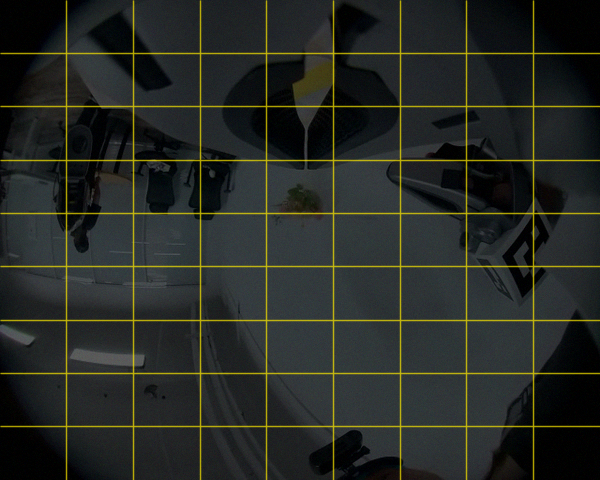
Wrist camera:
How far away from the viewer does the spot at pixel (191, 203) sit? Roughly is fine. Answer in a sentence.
The camera is separated from the spot at pixel (191, 203) by 1.8 m.

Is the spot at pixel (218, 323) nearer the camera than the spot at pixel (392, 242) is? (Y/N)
N.

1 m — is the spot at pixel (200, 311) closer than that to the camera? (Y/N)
N.

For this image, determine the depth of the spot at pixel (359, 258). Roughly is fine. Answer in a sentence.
Along the camera's viewing axis, the spot at pixel (359, 258) is 0.4 m out.

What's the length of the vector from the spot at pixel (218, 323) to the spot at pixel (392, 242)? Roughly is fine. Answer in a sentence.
The distance of the spot at pixel (218, 323) from the spot at pixel (392, 242) is about 3.3 m.

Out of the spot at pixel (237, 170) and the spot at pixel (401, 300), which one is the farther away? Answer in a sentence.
Of the spot at pixel (237, 170) and the spot at pixel (401, 300), the one sitting further away is the spot at pixel (237, 170).

